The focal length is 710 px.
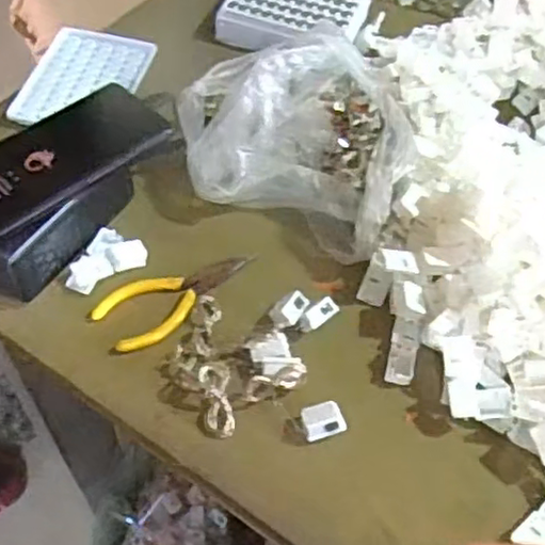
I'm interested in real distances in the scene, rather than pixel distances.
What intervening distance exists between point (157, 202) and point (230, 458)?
0.226m

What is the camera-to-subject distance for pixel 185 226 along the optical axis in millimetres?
562

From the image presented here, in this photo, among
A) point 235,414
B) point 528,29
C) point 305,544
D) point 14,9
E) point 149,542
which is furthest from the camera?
point 14,9

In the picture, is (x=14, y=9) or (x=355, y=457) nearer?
(x=355, y=457)

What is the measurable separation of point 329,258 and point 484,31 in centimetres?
27.7

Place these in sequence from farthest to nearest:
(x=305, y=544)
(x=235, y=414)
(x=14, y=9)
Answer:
(x=14, y=9)
(x=235, y=414)
(x=305, y=544)

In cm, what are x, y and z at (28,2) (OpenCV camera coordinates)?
(-38.4, -42.4, 113.7)

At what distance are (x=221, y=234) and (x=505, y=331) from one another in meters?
0.224

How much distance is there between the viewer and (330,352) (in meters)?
0.497

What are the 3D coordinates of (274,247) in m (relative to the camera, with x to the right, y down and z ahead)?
(0.002, -0.019, 0.548)

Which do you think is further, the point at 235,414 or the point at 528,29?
the point at 528,29

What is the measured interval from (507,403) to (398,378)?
2.91 inches

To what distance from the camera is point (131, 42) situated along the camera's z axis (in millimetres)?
677

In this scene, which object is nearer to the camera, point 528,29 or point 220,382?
point 220,382

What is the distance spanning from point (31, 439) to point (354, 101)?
0.797m

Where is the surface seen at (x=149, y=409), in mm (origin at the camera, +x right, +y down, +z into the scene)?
(-83, 92, 475)

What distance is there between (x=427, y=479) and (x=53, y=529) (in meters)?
0.785

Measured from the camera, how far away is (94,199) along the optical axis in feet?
1.699

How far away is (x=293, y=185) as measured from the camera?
0.559 m

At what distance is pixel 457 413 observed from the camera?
463 millimetres

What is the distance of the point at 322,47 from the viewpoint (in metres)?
0.556

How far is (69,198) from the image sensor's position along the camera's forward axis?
49.8 cm

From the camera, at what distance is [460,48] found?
650 mm
